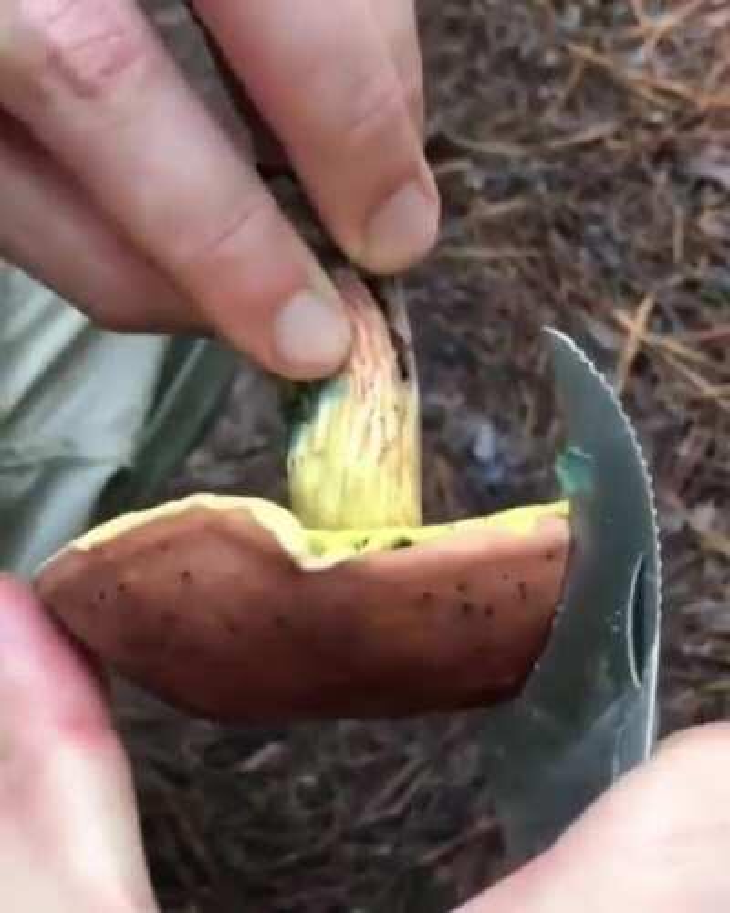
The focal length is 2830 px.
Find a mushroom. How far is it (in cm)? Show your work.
Pixel: (323, 570)
Edges: (57, 614), (568, 526)
Apparent size = √((568 - 57)² + (614 - 526)²) = 519 px
Physical size ≈ 7.0 cm
Depth = focal length × physical size / apparent size = 2830 × 7.0 / 519 = 38.2 cm
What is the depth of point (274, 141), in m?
0.41
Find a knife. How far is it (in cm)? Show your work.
Pixel: (586, 632)
Edges: (546, 848), (608, 384)
Apparent size = √((608 - 546)² + (848 - 384)²) = 468 px
Physical size ≈ 6.6 cm
Depth = focal length × physical size / apparent size = 2830 × 6.6 / 468 = 39.9 cm
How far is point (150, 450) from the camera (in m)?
0.55
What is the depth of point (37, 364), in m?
0.55
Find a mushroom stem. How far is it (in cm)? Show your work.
Pixel: (360, 426)
Edges: (345, 528), (367, 289)
Apparent size = √((367 - 345)² + (528 - 289)²) = 240 px
Physical size ≈ 3.5 cm
Depth = focal length × physical size / apparent size = 2830 × 3.5 / 240 = 41.3 cm
